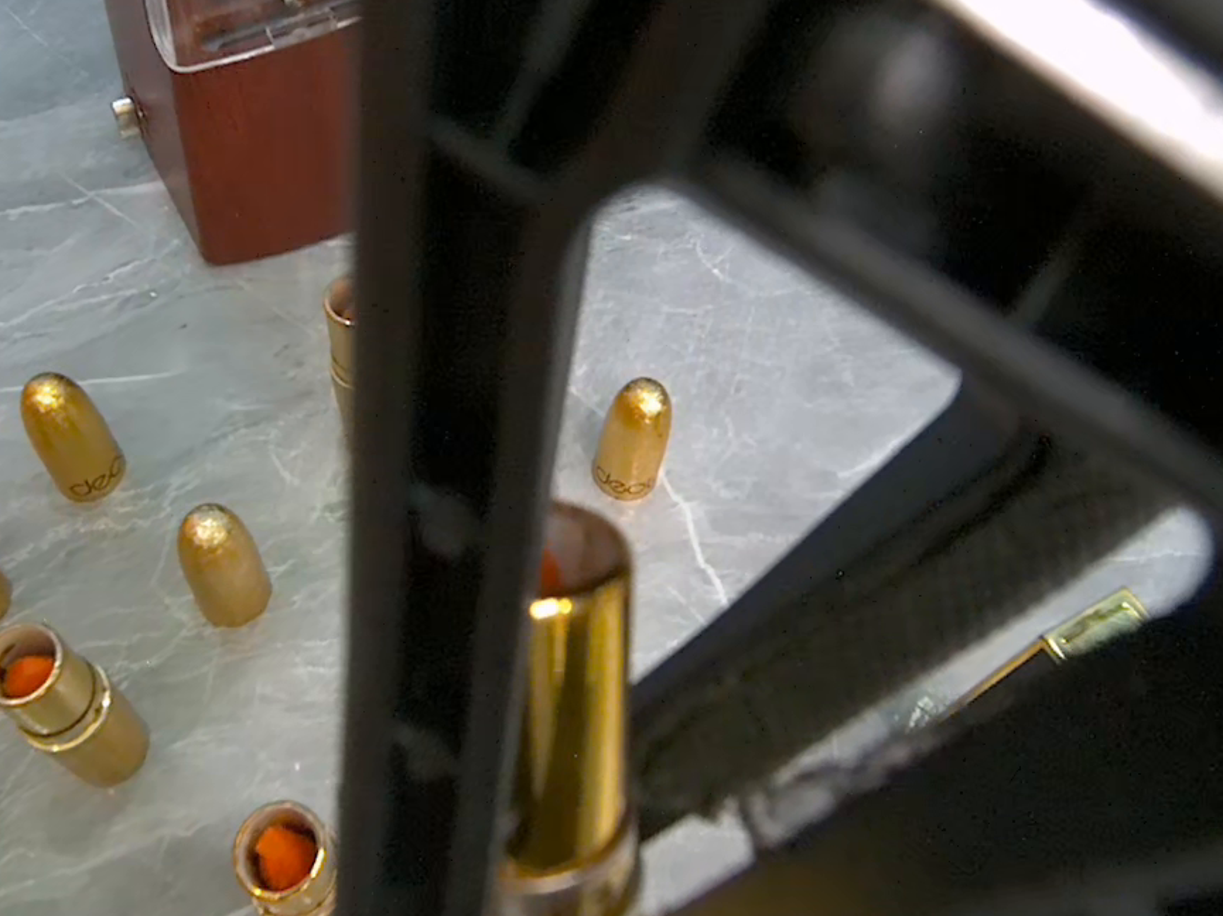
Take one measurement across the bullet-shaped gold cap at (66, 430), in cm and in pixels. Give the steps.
True span ~ 3.8 cm
Endpoints: (33, 377), (106, 493)
Span in the image = sqrt((106 - 33)**2 + (493 - 377)**2) = 137 px
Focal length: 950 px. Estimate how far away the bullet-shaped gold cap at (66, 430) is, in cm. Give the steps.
Depth = focal length * true span / span in the image = 950 * 3.8 / 137 = 26.4 cm
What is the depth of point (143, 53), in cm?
28.6
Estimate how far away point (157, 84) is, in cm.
28.5
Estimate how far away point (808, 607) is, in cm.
8.2
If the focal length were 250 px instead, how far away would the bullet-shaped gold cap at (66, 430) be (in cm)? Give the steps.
Depth = focal length * true span / span in the image = 250 * 3.8 / 137 = 6.9 cm
